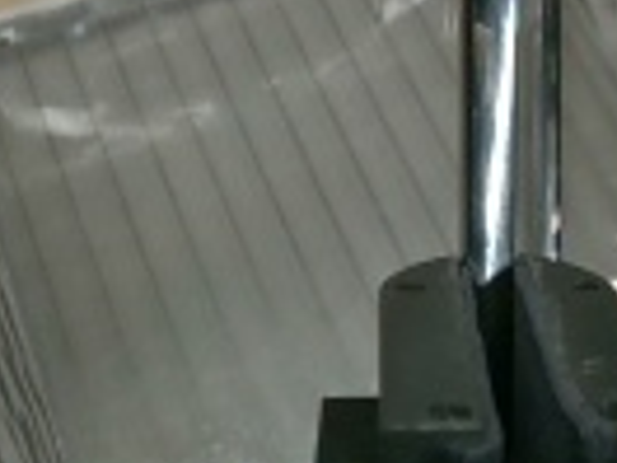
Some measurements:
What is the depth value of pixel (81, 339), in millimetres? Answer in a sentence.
In this image, the depth of pixel (81, 339) is roughly 214mm.
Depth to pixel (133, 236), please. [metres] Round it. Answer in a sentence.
The estimated depth of pixel (133, 236) from the camera is 0.22m.
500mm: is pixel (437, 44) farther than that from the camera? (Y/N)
N.
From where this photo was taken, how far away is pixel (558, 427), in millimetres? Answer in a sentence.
Measured from the camera, pixel (558, 427) is 78mm away.
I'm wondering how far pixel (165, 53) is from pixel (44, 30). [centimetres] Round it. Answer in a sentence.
Pixel (44, 30) and pixel (165, 53) are 3cm apart.
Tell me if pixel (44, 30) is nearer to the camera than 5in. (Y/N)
N.
